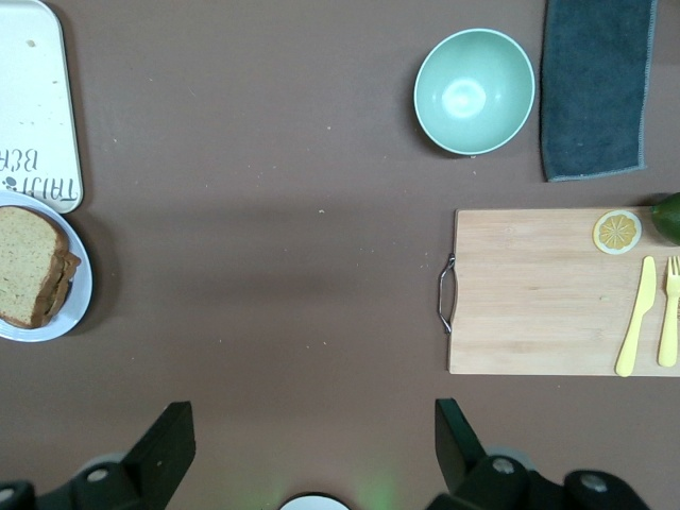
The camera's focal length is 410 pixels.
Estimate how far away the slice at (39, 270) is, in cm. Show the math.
Real size: about 15.1 cm
Edges: (39, 213), (39, 326)
Size in pixels = 326 - 213 = 113 px
Distance = focal length * real size / size in pixels = 410 * 15.1 / 113 = 54.8 cm
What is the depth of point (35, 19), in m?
0.51
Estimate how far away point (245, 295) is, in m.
0.59
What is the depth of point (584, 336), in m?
0.57
